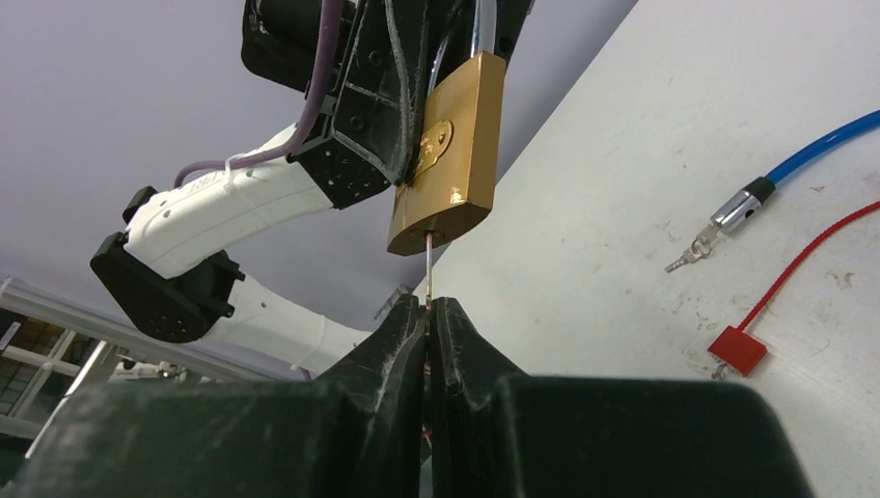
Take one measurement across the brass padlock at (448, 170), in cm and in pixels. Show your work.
Physical size ≈ 5.9 cm
Edges: (437, 245), (464, 64)
Size in pixels = √((464 − 437)² + (245 − 64)²) = 183 px
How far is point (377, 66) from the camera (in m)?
0.204
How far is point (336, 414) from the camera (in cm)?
4.1
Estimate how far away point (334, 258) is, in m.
0.821
